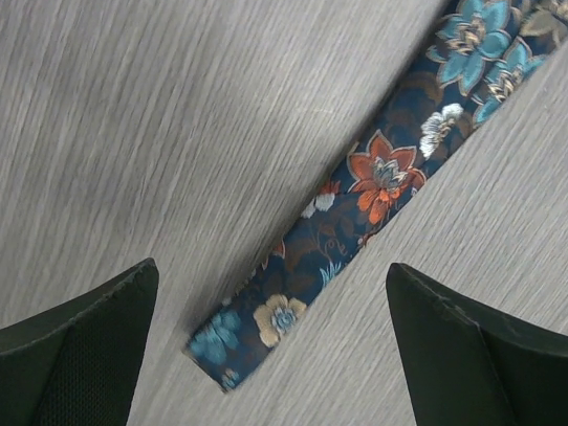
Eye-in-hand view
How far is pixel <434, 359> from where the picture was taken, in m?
0.106 m.

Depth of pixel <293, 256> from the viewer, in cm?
18.4 cm.

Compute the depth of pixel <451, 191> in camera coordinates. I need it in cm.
20.2 cm.

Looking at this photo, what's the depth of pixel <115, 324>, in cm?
10.9 cm.

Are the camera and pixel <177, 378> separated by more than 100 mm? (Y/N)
Y.

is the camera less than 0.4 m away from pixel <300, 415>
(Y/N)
Y.

